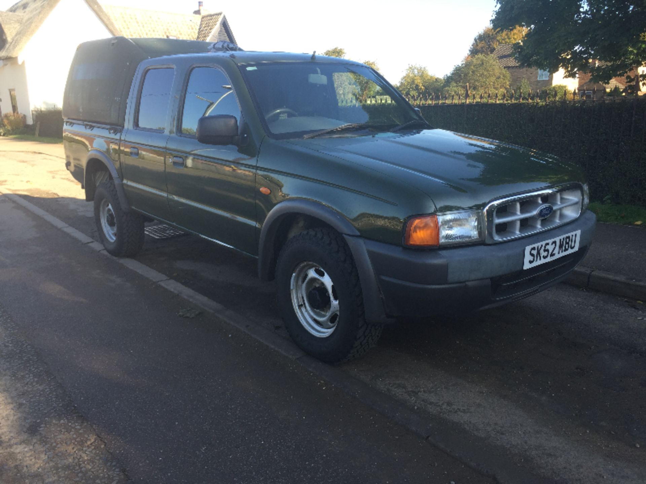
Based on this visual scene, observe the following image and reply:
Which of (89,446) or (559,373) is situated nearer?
(89,446)

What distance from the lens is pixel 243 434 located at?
303 centimetres

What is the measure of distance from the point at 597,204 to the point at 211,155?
19.7ft

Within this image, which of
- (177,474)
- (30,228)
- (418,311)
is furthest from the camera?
(30,228)

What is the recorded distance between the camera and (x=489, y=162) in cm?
363

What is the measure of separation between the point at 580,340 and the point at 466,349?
88 cm

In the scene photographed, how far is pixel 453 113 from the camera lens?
1131 centimetres

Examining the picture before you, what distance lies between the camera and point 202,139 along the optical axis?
404 cm

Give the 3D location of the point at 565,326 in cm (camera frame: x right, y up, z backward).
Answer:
(190, -66, -443)

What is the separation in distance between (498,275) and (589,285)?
2611mm

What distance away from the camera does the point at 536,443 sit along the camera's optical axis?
293cm

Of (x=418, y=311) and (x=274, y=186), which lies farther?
(x=274, y=186)

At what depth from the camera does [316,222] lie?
3.83 metres

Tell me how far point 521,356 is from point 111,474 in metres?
2.70

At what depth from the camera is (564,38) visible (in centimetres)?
1058

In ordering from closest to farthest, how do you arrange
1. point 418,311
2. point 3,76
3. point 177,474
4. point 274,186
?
point 177,474 → point 418,311 → point 274,186 → point 3,76

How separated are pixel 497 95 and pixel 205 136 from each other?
7684 millimetres

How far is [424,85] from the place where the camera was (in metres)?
50.4

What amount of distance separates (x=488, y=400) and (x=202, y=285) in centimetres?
310

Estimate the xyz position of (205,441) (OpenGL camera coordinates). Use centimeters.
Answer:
(-62, -105, -297)

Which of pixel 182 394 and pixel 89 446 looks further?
pixel 182 394

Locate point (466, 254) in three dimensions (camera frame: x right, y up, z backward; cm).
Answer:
(79, -7, -312)

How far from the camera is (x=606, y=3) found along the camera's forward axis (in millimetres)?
9773
